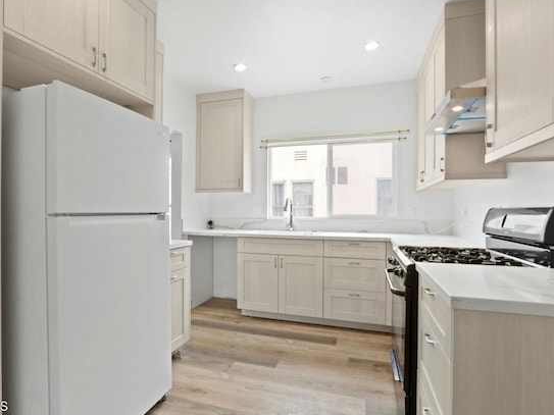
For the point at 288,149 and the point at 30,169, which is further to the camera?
the point at 288,149

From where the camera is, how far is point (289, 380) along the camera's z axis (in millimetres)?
2053

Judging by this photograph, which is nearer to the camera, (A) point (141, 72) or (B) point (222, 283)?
(A) point (141, 72)

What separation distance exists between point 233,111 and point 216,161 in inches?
24.4

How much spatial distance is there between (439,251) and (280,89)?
2.52 metres

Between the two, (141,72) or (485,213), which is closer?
(141,72)

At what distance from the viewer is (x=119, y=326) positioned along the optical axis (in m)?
1.41

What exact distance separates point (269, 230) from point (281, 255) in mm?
591

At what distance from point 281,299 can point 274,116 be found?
2.19 metres

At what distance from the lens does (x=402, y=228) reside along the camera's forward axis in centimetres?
340

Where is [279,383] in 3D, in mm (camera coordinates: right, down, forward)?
(10, 1173, 2016)

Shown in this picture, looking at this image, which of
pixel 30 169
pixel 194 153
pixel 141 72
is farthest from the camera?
pixel 194 153

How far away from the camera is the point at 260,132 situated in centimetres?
384

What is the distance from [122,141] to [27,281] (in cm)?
73

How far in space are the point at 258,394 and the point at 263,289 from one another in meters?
1.31

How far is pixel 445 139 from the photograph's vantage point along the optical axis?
215 centimetres

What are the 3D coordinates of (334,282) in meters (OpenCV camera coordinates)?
(0.55, 0.73, 2.98)

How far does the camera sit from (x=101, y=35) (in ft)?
5.27

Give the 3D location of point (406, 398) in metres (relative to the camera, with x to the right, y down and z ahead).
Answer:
(0.65, 0.97, 1.57)

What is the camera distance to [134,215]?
5.01 ft

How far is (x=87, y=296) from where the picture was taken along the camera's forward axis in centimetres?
125

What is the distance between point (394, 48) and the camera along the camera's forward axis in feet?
8.80

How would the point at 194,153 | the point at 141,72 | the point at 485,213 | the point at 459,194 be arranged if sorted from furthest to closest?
1. the point at 194,153
2. the point at 459,194
3. the point at 485,213
4. the point at 141,72
